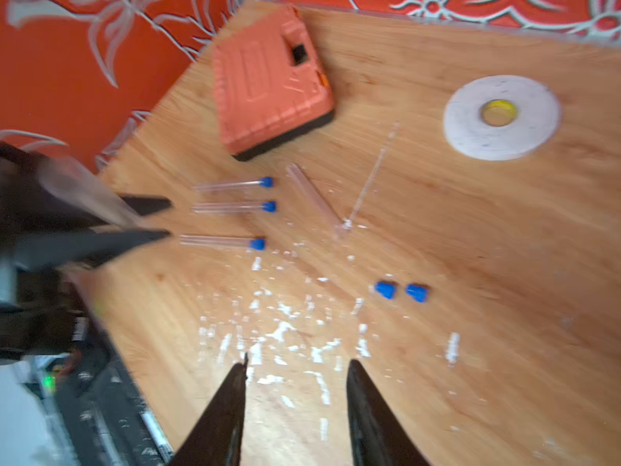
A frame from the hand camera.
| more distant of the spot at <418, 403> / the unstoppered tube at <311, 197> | The unstoppered tube at <311, 197>. |
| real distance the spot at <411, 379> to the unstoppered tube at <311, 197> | 24.5 centimetres. |
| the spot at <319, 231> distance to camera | 36.9 centimetres. |
